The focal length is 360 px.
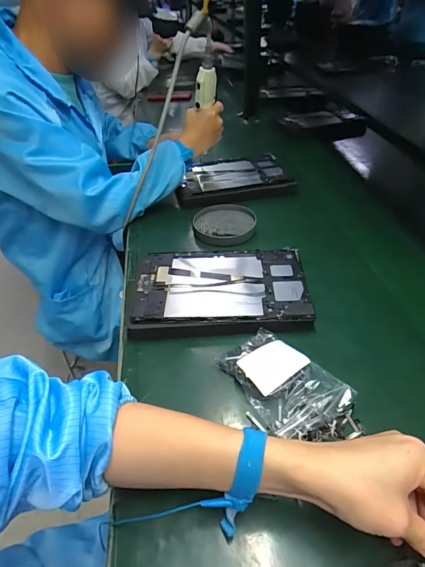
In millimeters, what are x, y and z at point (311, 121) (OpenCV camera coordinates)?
(310, -506, 1127)

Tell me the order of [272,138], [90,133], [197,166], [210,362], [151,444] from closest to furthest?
[151,444] < [210,362] < [90,133] < [197,166] < [272,138]

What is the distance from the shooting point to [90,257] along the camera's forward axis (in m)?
0.814

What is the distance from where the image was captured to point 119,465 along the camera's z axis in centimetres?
29.7

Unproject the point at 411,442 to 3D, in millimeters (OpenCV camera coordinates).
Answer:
(150, 120, 272)

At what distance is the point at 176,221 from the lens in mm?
743

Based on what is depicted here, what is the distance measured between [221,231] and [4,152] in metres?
0.390

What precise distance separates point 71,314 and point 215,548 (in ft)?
1.991

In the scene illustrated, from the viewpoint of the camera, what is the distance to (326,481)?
0.257m

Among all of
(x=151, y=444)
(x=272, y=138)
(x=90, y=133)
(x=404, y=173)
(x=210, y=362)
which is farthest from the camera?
(x=404, y=173)

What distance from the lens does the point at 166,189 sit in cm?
70.8

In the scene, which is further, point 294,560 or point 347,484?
point 294,560

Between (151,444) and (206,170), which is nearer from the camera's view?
(151,444)

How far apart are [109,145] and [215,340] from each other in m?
0.679

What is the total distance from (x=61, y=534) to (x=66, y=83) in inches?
30.19

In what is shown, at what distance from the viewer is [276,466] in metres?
0.271

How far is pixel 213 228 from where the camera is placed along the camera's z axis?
0.662 m

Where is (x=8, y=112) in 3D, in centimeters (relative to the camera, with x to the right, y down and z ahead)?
(-32.0, -26.7, 56.4)

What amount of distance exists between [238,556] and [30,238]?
2.353 ft

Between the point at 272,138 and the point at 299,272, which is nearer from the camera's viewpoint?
the point at 299,272

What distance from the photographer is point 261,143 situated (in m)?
1.023

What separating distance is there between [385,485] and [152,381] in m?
0.269

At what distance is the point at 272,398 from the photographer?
1.298 feet
